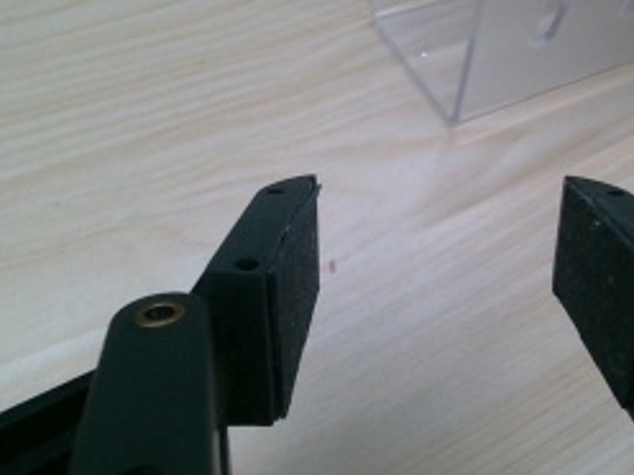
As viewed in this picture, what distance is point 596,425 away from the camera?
13.8 centimetres

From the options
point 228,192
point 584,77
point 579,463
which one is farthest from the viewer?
point 584,77

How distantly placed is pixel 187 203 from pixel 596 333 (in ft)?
0.426

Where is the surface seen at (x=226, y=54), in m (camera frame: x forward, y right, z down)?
(0.216, -0.034, -0.070)

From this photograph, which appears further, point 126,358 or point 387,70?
point 387,70

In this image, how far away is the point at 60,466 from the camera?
7.0cm

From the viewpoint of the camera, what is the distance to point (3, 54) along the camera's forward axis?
218mm

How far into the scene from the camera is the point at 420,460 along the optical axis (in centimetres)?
13.6

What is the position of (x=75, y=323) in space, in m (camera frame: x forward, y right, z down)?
(0.161, -0.064, 0.023)

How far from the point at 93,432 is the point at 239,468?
0.290 feet

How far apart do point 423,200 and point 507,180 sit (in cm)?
3.1

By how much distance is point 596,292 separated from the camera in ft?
0.283

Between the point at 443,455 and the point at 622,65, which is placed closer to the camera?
the point at 443,455

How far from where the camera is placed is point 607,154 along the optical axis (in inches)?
7.32

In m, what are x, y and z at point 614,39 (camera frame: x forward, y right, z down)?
(0.189, 0.110, -0.074)

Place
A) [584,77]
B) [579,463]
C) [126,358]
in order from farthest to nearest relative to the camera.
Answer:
[584,77], [579,463], [126,358]

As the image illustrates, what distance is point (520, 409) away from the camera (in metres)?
0.141

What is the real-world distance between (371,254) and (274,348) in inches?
3.59

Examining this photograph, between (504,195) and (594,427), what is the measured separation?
77 mm

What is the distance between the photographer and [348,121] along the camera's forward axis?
0.197m

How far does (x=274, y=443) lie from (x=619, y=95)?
6.97 inches

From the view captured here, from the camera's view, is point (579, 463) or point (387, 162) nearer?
point (579, 463)

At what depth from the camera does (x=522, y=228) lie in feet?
0.561
